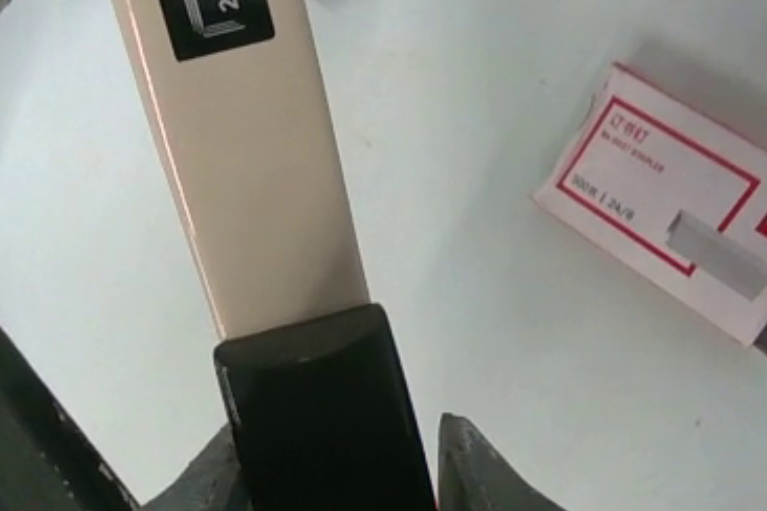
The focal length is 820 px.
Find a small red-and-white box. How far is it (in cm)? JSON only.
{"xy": [715, 218], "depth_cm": 18.5}
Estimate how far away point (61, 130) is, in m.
0.35
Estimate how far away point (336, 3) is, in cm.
26.0
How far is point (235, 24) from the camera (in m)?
0.11
